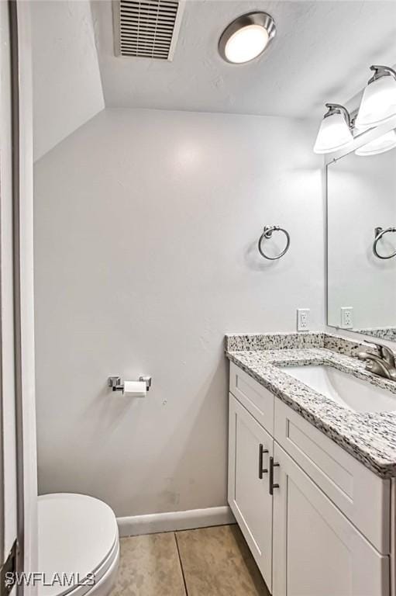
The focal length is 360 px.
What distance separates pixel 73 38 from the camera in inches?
46.6

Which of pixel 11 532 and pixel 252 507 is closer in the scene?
pixel 11 532

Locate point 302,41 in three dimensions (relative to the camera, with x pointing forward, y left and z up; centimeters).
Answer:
(133, -38, 94)

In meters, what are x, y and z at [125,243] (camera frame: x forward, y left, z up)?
(1.81, 0.36, 0.27)

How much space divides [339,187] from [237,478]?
157 centimetres

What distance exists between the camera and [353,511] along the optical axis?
2.86ft

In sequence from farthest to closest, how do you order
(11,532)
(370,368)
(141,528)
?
(141,528) → (370,368) → (11,532)

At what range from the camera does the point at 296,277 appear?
6.50 feet

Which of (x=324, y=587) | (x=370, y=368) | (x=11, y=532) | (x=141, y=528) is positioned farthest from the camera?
(x=141, y=528)

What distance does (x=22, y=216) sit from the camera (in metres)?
0.49

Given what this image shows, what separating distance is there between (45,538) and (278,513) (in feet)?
2.71

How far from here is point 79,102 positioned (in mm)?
1563

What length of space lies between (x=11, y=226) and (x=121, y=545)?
186 centimetres

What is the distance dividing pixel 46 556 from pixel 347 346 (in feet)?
4.98

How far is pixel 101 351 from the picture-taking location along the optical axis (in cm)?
181

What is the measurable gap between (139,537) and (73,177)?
72.0 inches

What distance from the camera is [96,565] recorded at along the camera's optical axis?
3.82 ft

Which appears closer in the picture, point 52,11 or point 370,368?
point 52,11

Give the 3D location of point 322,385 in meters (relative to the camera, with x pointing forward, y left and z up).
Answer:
(1.71, -0.59, -0.41)

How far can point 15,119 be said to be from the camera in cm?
47

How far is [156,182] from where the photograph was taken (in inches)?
72.1

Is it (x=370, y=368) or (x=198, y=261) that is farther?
(x=198, y=261)

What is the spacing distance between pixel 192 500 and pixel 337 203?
68.8 inches
